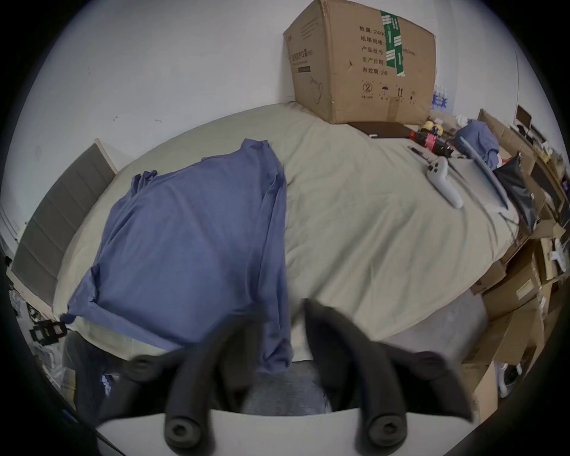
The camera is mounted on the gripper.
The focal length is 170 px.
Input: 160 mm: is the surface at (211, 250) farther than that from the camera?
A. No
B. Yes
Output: B. Yes
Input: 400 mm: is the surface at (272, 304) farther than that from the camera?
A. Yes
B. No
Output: B. No
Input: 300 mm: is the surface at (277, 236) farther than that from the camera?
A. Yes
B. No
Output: B. No
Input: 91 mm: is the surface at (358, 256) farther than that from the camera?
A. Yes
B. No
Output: A. Yes
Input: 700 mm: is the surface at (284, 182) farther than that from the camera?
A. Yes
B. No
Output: B. No
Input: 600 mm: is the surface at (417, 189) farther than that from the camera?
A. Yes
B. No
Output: B. No
